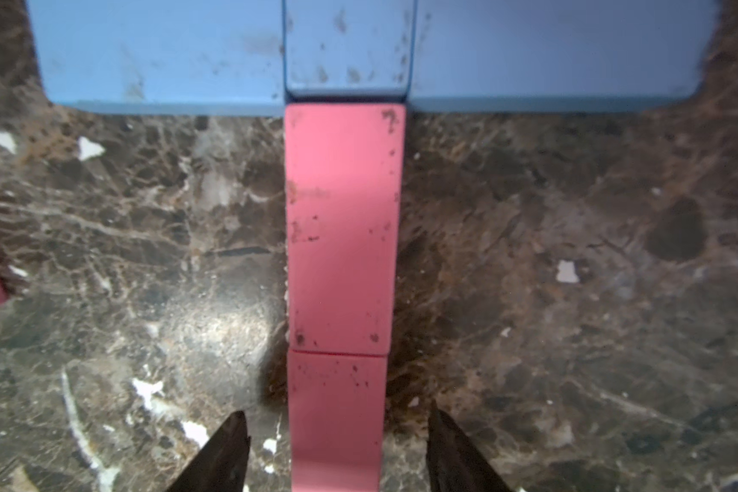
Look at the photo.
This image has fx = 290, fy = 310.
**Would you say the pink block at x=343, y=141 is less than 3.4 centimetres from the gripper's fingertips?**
no

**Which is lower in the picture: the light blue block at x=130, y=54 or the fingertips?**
the fingertips

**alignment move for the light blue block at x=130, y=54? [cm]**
left 5 centimetres, up 10 centimetres

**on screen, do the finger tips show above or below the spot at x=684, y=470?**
above

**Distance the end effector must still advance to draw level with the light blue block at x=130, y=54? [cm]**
2 centimetres

